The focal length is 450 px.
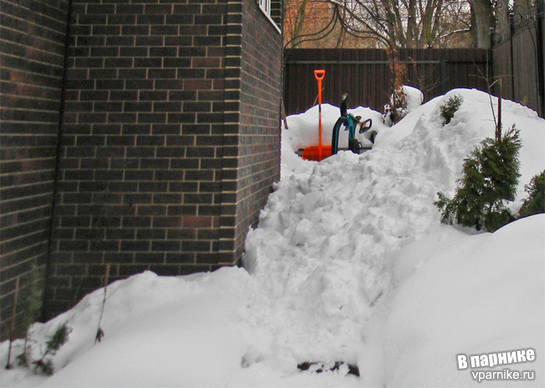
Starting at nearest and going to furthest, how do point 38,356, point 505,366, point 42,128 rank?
point 505,366 → point 38,356 → point 42,128

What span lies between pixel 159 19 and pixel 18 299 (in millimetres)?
2729

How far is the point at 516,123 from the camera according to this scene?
17.6ft

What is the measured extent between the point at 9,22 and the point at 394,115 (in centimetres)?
789

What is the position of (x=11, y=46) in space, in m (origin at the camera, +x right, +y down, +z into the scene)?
(-1.99, -1.12, 3.46)

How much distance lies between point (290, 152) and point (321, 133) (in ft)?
4.16

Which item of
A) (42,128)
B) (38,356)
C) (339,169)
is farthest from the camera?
(339,169)

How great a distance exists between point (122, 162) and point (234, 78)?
1.29 m

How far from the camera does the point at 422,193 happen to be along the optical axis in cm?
462

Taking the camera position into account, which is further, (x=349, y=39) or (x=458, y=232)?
(x=349, y=39)

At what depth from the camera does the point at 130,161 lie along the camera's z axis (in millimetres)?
4211

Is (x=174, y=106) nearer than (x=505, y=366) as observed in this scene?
No

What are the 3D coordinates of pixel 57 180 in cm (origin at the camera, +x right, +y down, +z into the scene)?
(-199, -12, 420)

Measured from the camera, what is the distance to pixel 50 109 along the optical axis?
13.3ft

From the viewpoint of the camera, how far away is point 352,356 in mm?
3154

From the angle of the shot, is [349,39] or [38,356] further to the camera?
[349,39]

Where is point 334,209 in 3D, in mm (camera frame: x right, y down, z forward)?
(680, 169, 4949)

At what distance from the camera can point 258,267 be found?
4.35m

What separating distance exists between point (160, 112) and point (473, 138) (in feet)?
11.1

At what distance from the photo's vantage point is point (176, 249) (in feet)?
13.8

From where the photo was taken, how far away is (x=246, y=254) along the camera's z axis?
4.56 meters

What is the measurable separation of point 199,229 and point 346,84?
10.3 metres

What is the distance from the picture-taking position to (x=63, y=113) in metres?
4.21
